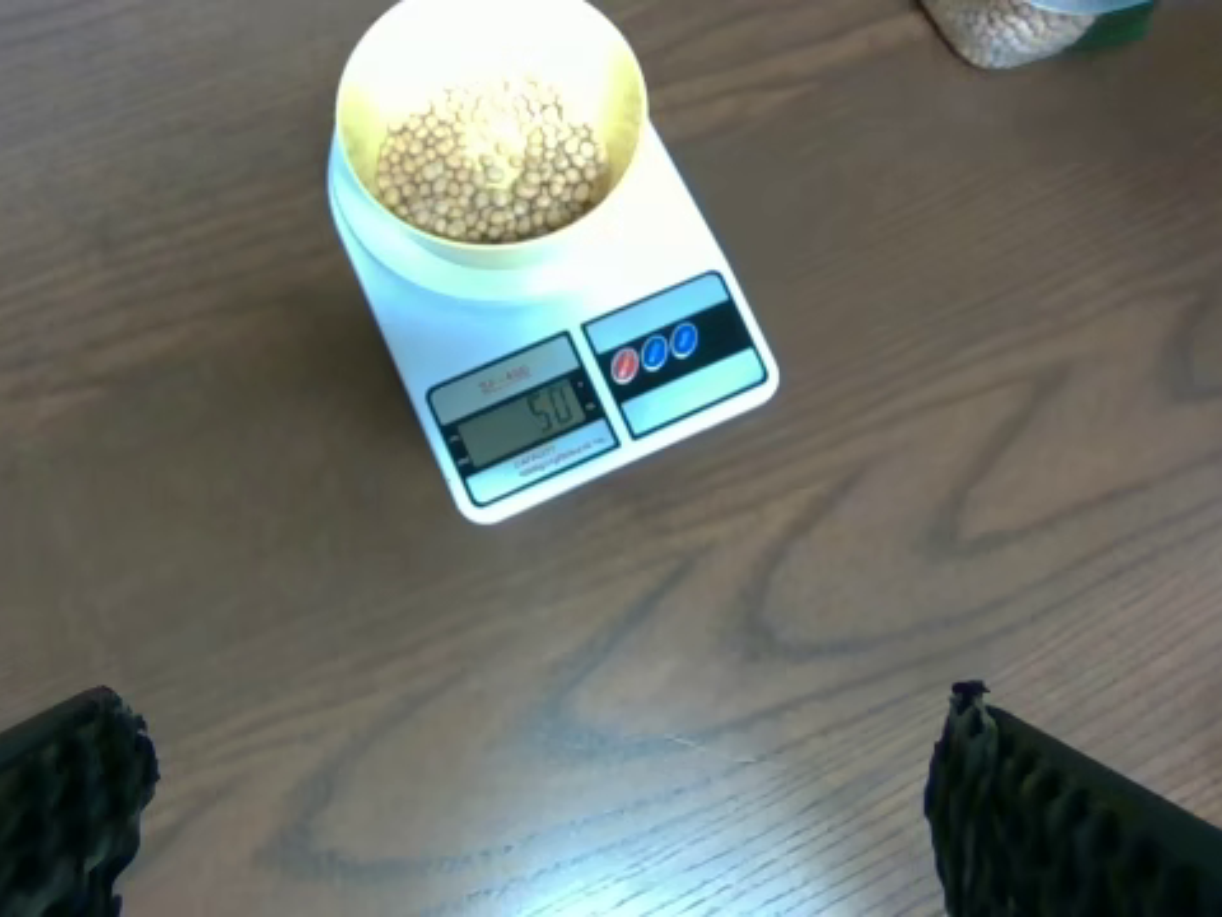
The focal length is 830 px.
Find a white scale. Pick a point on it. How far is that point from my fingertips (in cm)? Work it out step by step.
Where the fingertips would meet: at (540, 752), depth ~ 9.5 cm
White scale: at (579, 357), depth ~ 35.6 cm
Ahead = object depth - fingertip depth = 35.6 - 9.5 = 26.1 cm
Right of the fingertips ~ 1.4 cm
Down from the fingertips ~ -7.7 cm
Distance = sqrt(ahead**2 + right**2 + down**2) = sqrt(26.1**2 + 1.4**2 + (-7.7)**2) = 27.2 cm
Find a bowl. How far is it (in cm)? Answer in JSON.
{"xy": [436, 47], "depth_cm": 34.3}
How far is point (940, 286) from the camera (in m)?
0.389
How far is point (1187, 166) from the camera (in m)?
0.408
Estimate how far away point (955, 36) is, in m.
0.410
